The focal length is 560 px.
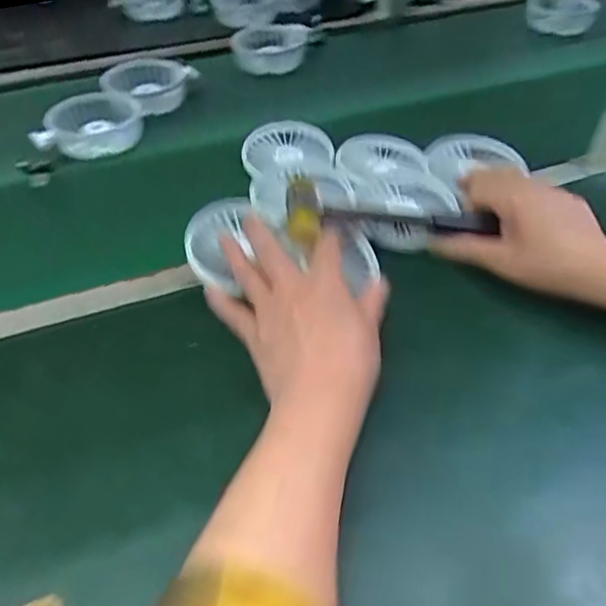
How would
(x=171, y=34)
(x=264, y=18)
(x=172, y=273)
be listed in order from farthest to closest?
1. (x=171, y=34)
2. (x=264, y=18)
3. (x=172, y=273)

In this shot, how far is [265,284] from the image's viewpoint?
1.180 ft

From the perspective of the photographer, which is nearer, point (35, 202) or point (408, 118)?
point (35, 202)

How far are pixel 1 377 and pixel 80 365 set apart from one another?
1.88 inches

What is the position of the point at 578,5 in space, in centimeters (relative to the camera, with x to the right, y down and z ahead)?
(36.7, -39.7, 73.8)

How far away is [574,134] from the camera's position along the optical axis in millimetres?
914

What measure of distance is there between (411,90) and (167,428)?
601mm

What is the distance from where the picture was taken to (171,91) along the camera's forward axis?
568 mm

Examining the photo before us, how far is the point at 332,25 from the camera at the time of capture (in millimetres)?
715

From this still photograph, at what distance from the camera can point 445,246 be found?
0.41 metres

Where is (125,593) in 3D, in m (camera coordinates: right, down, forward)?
(-0.086, 0.142, 0.272)

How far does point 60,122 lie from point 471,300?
0.43 meters

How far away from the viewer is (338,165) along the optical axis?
48.5cm

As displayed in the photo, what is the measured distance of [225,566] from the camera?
220 mm

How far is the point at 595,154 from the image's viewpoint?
543 millimetres

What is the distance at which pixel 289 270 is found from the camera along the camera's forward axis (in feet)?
1.17

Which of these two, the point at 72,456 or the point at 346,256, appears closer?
the point at 72,456

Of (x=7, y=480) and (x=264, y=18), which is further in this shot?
(x=264, y=18)

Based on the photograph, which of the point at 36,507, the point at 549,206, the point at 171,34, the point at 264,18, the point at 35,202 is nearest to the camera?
the point at 36,507

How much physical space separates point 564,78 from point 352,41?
0.28 meters

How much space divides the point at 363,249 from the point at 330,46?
0.45 metres

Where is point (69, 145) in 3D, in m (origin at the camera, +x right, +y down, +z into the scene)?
(-0.220, -0.149, 0.523)

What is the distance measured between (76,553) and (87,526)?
0.046ft
